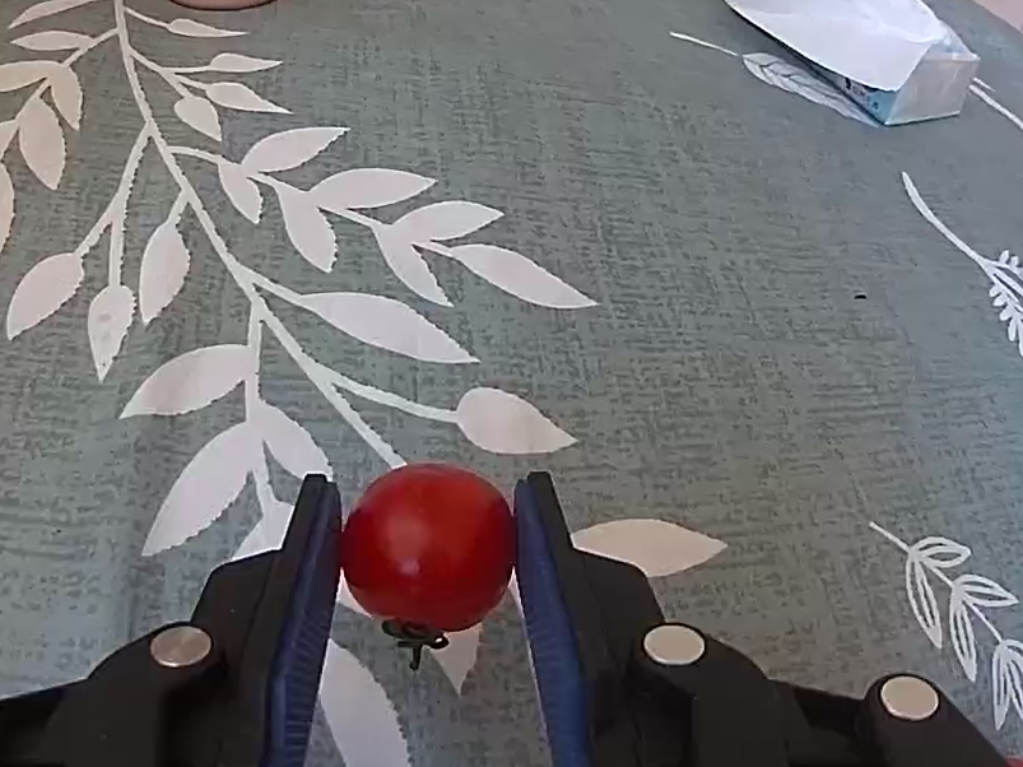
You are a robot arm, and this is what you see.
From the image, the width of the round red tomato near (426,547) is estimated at 2.9 centimeters.
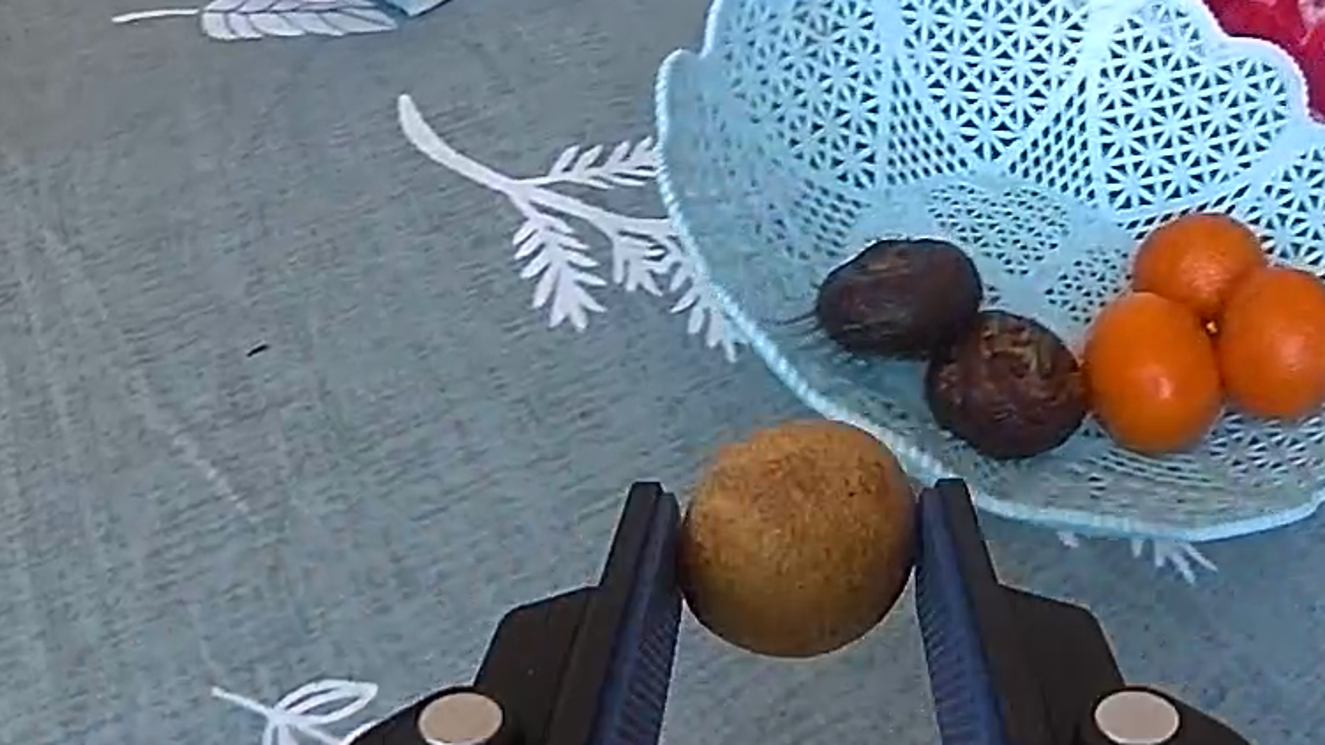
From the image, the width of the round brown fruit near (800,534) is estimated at 2.5 centimeters.
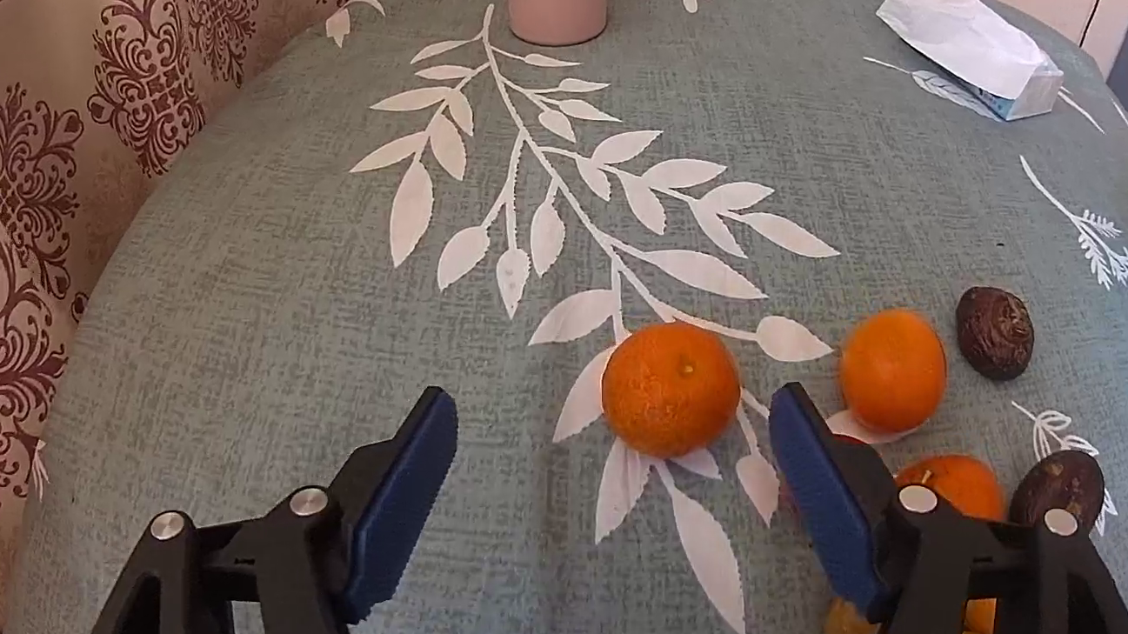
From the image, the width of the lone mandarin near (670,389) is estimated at 3.9 centimeters.
